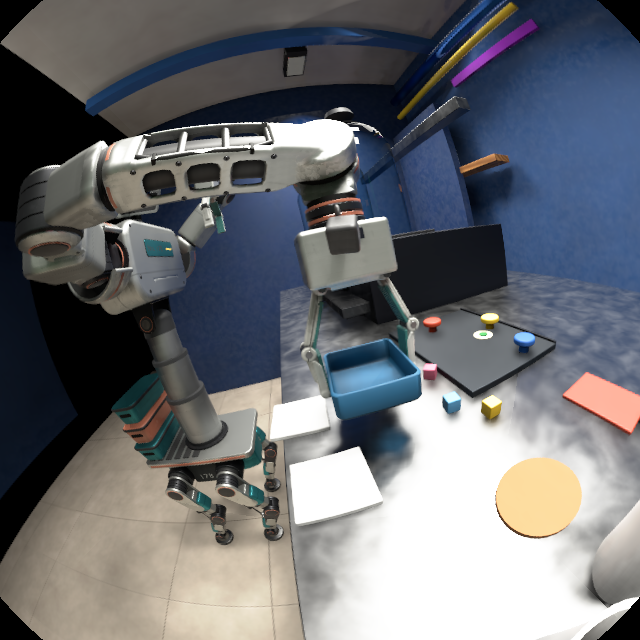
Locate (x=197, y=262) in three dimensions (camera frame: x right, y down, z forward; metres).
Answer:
(-1.157, -0.543, 2.181)

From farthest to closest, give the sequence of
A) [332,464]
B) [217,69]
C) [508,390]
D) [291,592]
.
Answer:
[217,69] > [291,592] > [508,390] > [332,464]

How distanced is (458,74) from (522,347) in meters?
2.29

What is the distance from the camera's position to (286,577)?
65.4cm

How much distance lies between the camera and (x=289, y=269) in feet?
7.66

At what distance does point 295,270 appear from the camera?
2.35 metres

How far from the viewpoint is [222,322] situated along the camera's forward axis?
2347mm

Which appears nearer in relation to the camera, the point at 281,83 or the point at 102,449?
the point at 102,449

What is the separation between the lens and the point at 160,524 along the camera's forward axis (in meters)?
0.92

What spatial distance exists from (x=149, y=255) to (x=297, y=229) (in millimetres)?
1776

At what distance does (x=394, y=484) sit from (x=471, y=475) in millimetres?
78

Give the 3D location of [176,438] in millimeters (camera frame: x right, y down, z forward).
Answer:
(-612, 505, 888)

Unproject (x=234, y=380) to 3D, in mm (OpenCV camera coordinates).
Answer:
(-887, 628, 2498)

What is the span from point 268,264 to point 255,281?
0.20 metres

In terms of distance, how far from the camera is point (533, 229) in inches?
49.59

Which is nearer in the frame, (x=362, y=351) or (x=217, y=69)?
(x=362, y=351)

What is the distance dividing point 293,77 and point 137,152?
2.71 meters

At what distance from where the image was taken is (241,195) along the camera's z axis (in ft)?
6.90

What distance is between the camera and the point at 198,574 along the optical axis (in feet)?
2.11

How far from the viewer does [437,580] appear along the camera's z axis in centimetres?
10.1

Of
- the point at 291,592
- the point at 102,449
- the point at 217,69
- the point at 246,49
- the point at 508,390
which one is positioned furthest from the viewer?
the point at 102,449

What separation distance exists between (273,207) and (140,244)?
5.878ft

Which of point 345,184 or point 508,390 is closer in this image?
point 345,184
